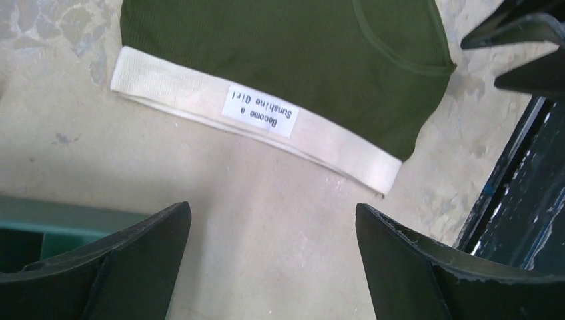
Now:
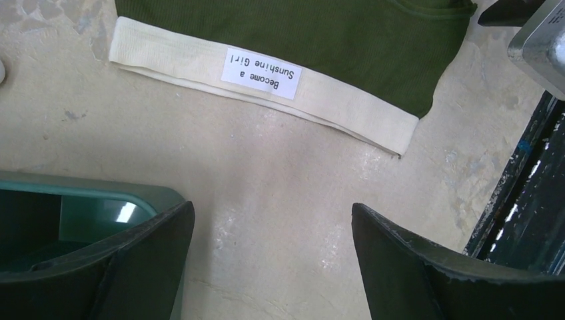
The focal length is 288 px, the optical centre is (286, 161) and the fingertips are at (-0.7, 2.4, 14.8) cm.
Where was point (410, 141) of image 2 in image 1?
[393, 182]
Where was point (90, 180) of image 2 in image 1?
[79, 207]
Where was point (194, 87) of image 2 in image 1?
[194, 119]
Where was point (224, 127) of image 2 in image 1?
[220, 159]
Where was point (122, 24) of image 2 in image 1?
[126, 54]
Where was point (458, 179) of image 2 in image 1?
[432, 217]
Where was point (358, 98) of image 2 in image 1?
[349, 140]
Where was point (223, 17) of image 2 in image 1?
[228, 54]
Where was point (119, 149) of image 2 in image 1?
[112, 175]
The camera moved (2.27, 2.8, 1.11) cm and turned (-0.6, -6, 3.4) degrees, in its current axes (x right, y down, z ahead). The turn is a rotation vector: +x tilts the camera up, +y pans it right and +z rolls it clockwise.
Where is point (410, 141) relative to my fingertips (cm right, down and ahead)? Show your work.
Same point in image 1: (393, 182)
Lens distortion: small
Corrected for the turn = (393, 182) rotated by (0.6, 6, -3.4) degrees = (430, 172)
Shift in y = 172 − 141 = 31 px
Pixels from centre = 172 − 161 = 11 px
Depth = (focal length × move down − pixels from centre × move ahead) ÷ shift = (288 × 2.8 − 11 × 1.11) ÷ 31 = (806.4 − 12.21) ÷ 31 = 794.19 ÷ 31 = 25.6 cm
Right of the camera = (x − centre x) × depth ÷ focal length = (410 − 286) × 25.6 ÷ 288 = 11.0 cm
Down from the camera = (y − centre y) × depth ÷ focal length = (141 − 161) × 25.6 ÷ 288 = -1.8 cm
From the fingertips = (right, down, depth) − fingertips = (11.0, -1.8, 25.6) − (-0.7, 2.4, 14.8) = (11.7, -4.2, 10.8) cm
Between the fingers? no
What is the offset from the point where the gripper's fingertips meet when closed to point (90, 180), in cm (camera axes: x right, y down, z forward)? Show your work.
Same point in image 1: (79, 207)
Lens distortion: small
Corrected for the turn = (79, 207) rotated by (0.6, 6, -3.4) degrees = (125, 212)
Shift in x = 125 − 90 = 35 px
Pixels from centre = 125 − 286 = -161 px
Depth = (focal length × move right − pixels from centre × move ahead) ÷ shift = (288 × 2.27 − (-161) × 1.11) ÷ 35 = (653.76 − (-178.71)) ÷ 35 = 832.47 ÷ 35 = 23.8 cm
Right of the camera ≈ -16.4 cm
Down from the camera ≈ 1.6 cm
From the fingertips = (right, down, depth) − fingertips = (-16.4, 1.6, 23.8) − (-0.7, 2.4, 14.8) = (-15.7, -0.8, 9.0) cm
Between the fingers? no
